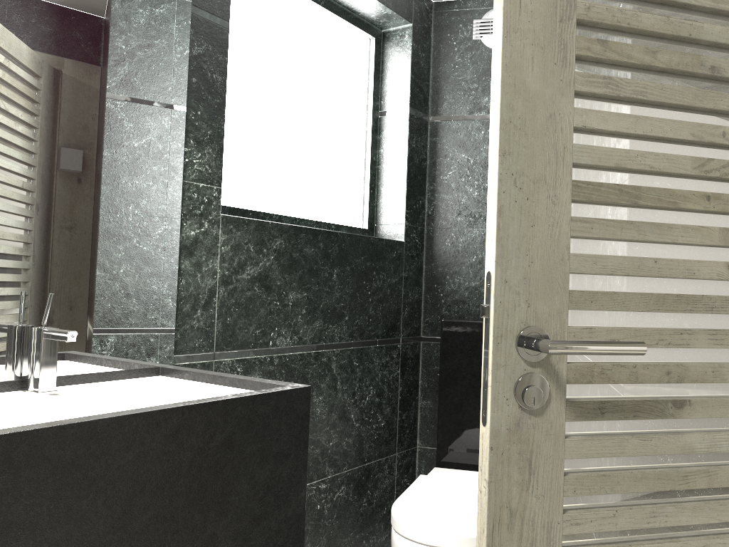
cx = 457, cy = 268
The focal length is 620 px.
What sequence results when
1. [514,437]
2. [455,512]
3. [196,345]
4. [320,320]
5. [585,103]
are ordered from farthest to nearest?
[320,320]
[455,512]
[196,345]
[585,103]
[514,437]

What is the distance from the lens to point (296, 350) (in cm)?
241

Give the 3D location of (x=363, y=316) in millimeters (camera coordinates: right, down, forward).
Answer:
(-418, 211, 2751)

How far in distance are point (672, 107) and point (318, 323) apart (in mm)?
1719

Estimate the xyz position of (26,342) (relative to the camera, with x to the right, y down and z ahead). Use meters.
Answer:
(-1.08, 0.18, 1.56)

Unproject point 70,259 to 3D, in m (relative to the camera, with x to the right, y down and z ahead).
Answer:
(-1.02, -0.02, 1.64)

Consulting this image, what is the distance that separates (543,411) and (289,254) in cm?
154

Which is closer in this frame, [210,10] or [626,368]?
[626,368]

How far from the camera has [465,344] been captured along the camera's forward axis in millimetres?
2848

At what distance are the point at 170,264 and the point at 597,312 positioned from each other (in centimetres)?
136

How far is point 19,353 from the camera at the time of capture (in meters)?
1.54

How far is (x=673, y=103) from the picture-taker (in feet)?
3.85

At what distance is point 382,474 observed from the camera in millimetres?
2883

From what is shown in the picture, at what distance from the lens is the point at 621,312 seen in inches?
45.5

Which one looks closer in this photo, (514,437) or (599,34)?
(514,437)

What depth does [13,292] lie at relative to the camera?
1.53 m

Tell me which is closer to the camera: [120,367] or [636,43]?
[636,43]

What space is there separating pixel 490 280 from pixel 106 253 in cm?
122

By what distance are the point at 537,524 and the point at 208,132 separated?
164 centimetres

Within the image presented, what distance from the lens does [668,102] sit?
1.17m

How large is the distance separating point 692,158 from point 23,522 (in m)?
1.34

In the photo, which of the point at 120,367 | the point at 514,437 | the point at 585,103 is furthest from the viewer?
the point at 120,367

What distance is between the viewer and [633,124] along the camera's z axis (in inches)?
45.3
